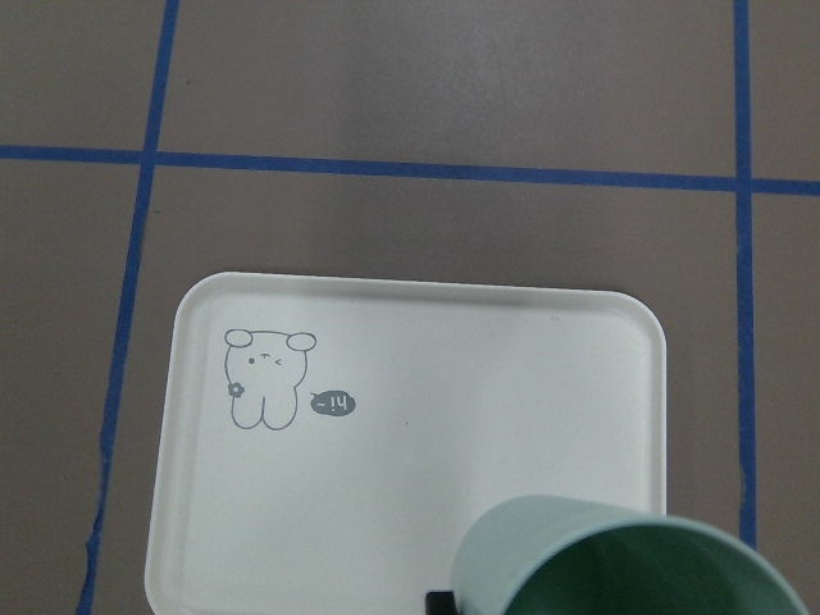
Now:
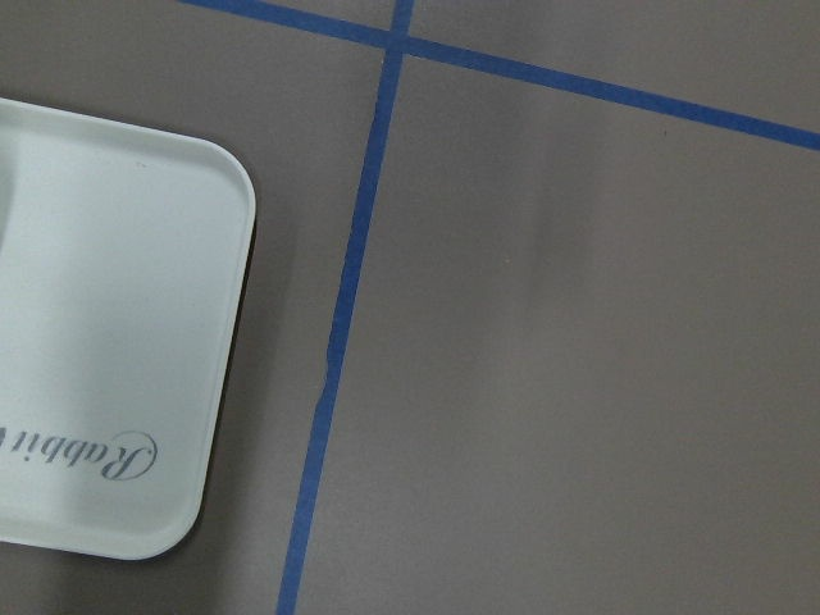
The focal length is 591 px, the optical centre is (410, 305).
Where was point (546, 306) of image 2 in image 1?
out of view
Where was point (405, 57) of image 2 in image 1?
[753, 195]
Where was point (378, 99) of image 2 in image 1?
[738, 233]
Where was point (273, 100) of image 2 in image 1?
[651, 249]
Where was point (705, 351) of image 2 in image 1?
out of view
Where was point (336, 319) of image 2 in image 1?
[741, 429]
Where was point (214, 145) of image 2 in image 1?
[620, 294]
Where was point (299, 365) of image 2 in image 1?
[716, 475]
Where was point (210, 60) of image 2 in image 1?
[594, 225]
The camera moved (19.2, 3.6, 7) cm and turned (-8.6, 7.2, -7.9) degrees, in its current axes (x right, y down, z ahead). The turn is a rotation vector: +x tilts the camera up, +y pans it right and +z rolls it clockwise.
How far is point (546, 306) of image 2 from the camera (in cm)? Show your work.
Same point in image 1: out of view, so can't triangulate
Depth by eye ≈ 34.1 cm
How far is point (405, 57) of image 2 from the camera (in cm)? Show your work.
Same point in image 1: (753, 195)
Lens distortion: small
Without the rotation = (753, 195) rotated by (8.6, -7.2, 7.9) degrees = (686, 153)
Disparity in x = 686 - 405 = 281 px
Pixels from centre = 686 - 410 = 276 px
Depth = (focal length × move right - pixels from centre × move ahead) / disparity = (591 × 19.2 - 276 × 7) / 281 = (11347.2 - 1932) / 281 = 9415.2 / 281 = 33.5 cm
